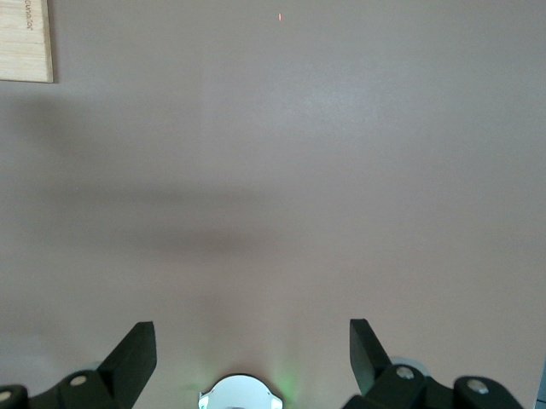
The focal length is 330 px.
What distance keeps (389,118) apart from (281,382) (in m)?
0.617

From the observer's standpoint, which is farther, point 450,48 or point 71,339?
point 71,339

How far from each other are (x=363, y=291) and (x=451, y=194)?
0.267m

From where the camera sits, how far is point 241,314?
0.714 m

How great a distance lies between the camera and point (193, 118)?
628 mm

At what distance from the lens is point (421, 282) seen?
0.692 metres

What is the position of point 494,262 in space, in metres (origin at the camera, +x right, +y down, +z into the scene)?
(0.456, 0.117, 0.680)

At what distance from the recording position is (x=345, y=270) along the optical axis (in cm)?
68.9

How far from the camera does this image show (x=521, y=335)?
0.715m

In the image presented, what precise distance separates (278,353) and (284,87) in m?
0.562

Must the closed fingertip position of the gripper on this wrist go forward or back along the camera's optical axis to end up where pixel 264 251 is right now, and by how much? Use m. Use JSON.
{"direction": "forward", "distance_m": 0.519}

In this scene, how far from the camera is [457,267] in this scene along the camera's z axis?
684mm

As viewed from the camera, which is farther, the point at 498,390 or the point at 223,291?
the point at 223,291

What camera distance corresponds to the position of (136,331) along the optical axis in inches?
5.38

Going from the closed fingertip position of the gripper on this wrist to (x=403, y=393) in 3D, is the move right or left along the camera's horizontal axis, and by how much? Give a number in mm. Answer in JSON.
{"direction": "right", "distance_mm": 48}

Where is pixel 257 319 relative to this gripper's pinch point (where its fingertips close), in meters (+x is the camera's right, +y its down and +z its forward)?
(-0.028, 0.186, 0.551)

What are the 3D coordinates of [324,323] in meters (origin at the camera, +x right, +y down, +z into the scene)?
(0.107, 0.256, 0.716)

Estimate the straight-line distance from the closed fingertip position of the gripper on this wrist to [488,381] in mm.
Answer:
100

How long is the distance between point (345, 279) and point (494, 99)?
0.450m

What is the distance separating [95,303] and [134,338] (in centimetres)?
69.0

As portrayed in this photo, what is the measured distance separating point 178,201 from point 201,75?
9.70 inches

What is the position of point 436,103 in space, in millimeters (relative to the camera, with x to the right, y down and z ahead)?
(303, -193, 616)

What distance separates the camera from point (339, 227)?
670mm

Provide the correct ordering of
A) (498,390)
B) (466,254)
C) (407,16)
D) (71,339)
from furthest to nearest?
(71,339), (466,254), (407,16), (498,390)

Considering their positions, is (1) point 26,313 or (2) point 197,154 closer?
(2) point 197,154

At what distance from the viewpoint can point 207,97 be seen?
620 millimetres

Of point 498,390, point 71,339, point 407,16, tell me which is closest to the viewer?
point 498,390
